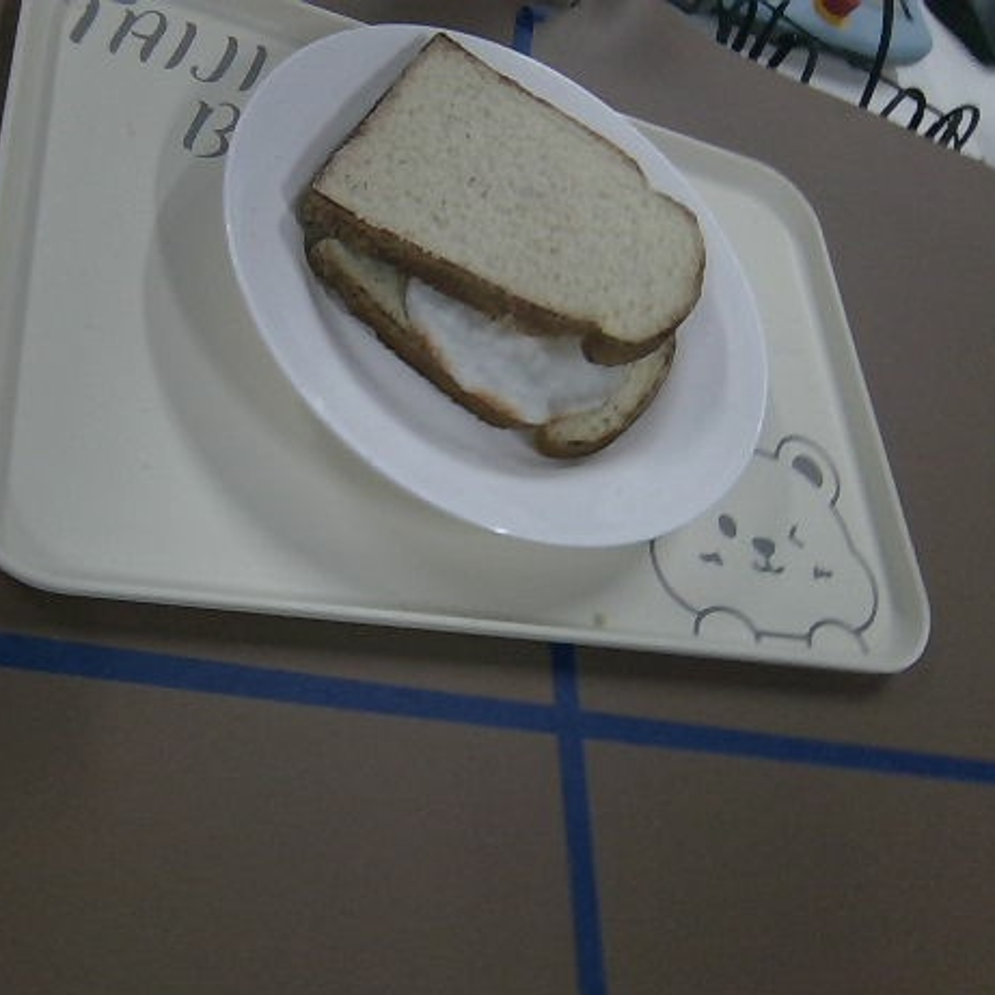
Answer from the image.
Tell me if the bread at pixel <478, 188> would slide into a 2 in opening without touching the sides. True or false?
False

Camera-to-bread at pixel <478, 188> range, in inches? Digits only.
14.3

